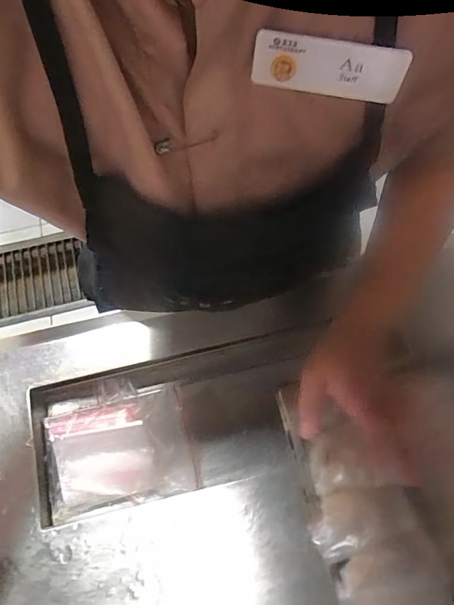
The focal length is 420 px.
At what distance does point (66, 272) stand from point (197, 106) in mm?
1389

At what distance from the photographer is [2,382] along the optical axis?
55.2 centimetres

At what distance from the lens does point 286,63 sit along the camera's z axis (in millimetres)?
211

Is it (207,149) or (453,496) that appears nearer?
(207,149)

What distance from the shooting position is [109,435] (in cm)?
51.8

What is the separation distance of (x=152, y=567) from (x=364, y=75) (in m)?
0.534

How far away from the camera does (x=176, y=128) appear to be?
237 mm

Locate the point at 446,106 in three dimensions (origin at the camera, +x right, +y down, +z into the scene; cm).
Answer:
(12.9, -11.6, 24.7)

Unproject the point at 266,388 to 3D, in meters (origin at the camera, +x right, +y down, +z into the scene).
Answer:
(0.054, 0.118, 0.573)

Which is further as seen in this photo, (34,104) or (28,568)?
(28,568)

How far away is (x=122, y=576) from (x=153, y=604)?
4.6 centimetres

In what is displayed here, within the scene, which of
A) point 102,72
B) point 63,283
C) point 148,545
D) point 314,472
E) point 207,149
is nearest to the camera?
point 102,72

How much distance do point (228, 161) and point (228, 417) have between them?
394 millimetres

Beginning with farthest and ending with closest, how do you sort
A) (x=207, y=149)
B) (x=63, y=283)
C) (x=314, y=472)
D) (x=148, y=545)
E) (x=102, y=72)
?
(x=63, y=283)
(x=148, y=545)
(x=314, y=472)
(x=207, y=149)
(x=102, y=72)

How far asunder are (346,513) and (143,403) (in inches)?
10.59

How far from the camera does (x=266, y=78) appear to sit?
0.219m

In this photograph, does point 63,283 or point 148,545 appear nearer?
point 148,545

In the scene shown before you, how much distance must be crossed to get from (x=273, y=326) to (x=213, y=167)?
0.386 m

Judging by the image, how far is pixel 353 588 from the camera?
38.8 cm

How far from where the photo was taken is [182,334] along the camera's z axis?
663 millimetres

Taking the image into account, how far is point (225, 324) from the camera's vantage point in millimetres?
652

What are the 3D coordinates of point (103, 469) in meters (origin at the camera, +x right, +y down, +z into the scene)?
(-0.150, 0.203, 0.509)

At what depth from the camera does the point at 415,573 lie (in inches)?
16.01
